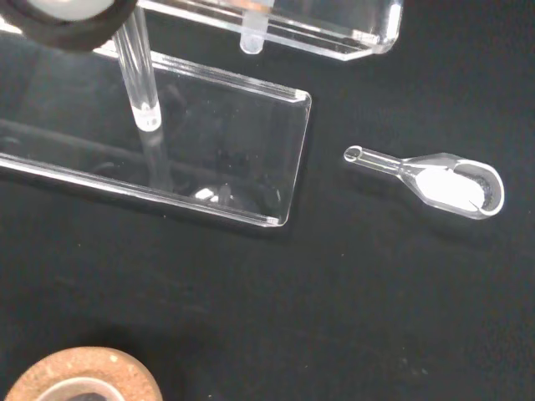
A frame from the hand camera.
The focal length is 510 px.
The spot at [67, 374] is 2.5cm above the tabletop.
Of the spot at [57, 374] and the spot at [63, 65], the spot at [57, 374] is higher.
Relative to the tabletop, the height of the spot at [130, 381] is 2.5cm.
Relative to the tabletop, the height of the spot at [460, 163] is 2.3cm.
